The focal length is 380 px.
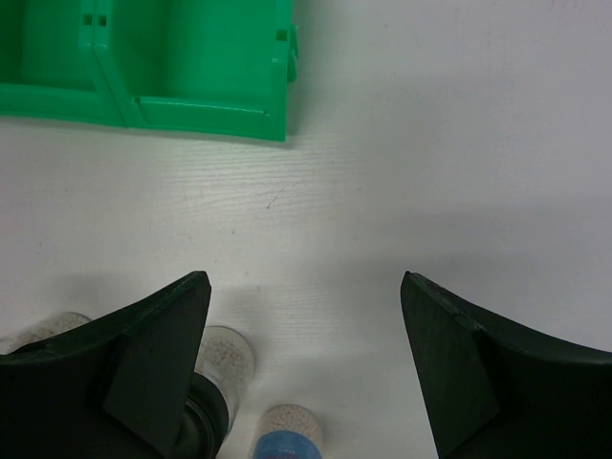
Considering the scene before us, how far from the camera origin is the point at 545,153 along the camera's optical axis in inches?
11.59

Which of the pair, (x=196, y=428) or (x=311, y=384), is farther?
(x=311, y=384)

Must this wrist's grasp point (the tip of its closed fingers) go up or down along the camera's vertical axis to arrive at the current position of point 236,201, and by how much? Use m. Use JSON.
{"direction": "up", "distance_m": 0.043}

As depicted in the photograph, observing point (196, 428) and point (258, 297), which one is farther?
point (258, 297)

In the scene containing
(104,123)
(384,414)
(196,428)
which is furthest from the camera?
(384,414)

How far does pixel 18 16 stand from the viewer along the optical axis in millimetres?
302

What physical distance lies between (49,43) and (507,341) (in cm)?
38.3

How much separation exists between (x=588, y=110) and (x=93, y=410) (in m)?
0.37

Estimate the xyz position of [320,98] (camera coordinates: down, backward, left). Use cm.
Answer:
(-10.3, -30.1, -1.5)

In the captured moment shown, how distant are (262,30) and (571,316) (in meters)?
0.34

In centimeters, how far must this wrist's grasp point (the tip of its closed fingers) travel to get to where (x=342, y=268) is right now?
16.3

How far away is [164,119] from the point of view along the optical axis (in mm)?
275

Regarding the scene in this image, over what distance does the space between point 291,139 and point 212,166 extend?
6.8 cm

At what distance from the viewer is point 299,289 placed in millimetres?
311

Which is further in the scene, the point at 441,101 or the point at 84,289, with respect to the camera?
the point at 84,289

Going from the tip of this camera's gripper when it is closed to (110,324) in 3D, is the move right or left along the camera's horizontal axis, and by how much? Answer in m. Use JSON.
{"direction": "left", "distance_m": 0.047}

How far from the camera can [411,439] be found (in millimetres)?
314

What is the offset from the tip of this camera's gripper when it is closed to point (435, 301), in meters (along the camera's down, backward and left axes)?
(0.000, 0.042, -0.038)

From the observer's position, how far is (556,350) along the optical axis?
70 millimetres

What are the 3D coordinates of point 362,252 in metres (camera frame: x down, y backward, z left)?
(0.020, -0.306, -0.049)

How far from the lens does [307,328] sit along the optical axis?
0.31 m

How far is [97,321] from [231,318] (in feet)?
0.74

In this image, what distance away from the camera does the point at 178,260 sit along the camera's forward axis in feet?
1.03

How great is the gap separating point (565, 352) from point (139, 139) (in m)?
0.32

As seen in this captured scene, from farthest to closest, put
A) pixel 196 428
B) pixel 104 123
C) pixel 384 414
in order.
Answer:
1. pixel 384 414
2. pixel 104 123
3. pixel 196 428

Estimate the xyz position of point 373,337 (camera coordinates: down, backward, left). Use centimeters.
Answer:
(9.0, -31.0, -5.8)

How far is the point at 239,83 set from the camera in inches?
11.89
